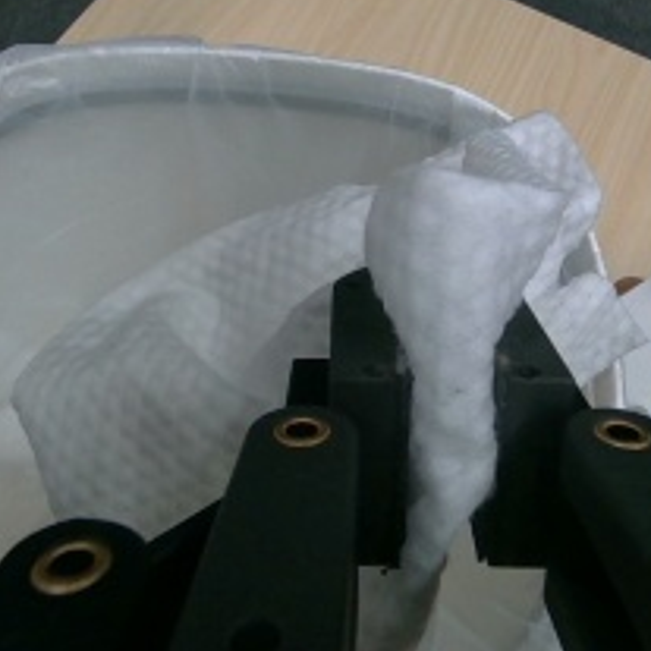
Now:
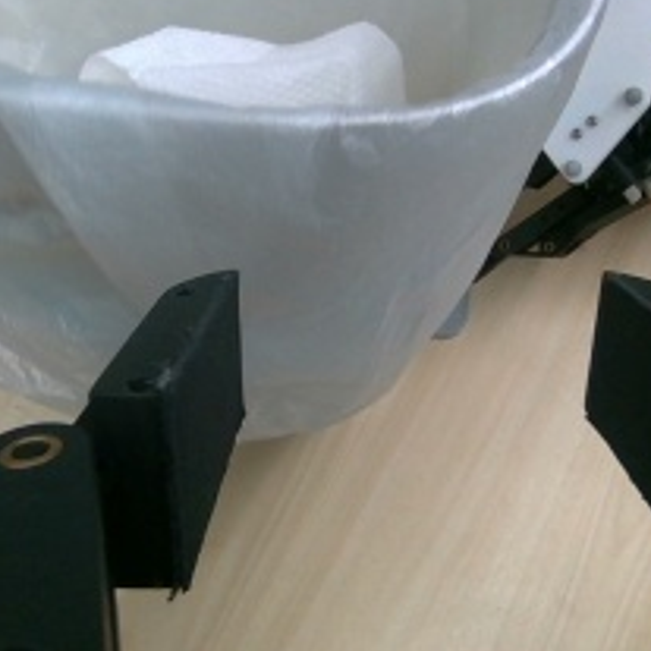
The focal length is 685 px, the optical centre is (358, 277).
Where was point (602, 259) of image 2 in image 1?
hidden
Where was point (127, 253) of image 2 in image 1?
out of view
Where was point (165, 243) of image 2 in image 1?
out of view
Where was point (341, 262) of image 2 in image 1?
out of view
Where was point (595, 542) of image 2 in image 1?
out of view
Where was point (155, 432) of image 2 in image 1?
on the gripper
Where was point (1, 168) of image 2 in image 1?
out of view
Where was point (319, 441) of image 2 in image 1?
out of view
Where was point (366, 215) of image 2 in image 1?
out of view
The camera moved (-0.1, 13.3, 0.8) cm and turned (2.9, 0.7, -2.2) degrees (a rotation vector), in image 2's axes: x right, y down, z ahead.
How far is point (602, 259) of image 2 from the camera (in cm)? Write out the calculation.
In image 1: hidden, so can't triangulate
Depth ≈ 40.4 cm
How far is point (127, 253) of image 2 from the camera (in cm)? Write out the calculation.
In image 1: out of view, so can't triangulate
Depth ≈ 14.2 cm
